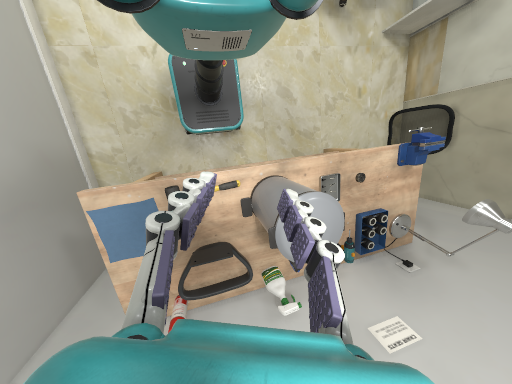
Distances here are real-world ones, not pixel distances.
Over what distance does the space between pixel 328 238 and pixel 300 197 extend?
0.17 m

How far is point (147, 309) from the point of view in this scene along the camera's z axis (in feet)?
0.18

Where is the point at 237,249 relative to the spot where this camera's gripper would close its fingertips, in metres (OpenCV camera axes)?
(-0.090, 0.291, 0.782)

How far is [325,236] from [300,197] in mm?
150

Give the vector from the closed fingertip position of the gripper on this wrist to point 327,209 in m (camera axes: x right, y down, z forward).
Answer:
(0.226, 0.046, 0.401)

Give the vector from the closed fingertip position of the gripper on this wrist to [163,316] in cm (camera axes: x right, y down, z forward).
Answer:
(-2.4, 3.3, -9.1)

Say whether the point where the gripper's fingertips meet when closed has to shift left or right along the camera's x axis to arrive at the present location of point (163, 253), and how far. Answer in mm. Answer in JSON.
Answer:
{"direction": "left", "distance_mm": 30}

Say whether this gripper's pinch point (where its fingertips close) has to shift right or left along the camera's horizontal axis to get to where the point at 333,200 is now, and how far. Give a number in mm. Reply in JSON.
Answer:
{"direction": "right", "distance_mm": 250}

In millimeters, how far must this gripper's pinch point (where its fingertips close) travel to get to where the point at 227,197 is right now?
715

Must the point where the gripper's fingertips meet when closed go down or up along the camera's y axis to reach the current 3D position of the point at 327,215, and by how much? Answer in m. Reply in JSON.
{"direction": "down", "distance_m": 0.065}

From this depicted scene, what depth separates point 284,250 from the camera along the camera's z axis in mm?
558

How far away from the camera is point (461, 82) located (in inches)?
60.74

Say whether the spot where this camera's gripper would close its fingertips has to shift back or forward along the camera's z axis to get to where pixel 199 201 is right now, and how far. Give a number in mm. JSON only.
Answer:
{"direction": "back", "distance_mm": 35}

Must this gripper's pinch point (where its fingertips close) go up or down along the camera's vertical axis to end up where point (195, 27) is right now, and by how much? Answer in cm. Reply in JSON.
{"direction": "up", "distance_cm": 40.5}

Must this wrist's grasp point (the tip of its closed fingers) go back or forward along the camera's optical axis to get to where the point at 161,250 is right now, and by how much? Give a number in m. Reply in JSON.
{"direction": "back", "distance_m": 0.079}

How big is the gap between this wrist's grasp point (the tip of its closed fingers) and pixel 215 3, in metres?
0.47

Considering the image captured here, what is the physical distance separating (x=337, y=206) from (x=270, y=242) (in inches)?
9.46

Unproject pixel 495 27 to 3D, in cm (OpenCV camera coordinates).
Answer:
(176.8, -121.5, 132.4)

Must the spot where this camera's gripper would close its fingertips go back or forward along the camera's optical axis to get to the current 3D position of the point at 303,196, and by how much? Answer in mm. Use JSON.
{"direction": "forward", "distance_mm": 391}

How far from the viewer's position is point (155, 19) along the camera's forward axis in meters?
0.41
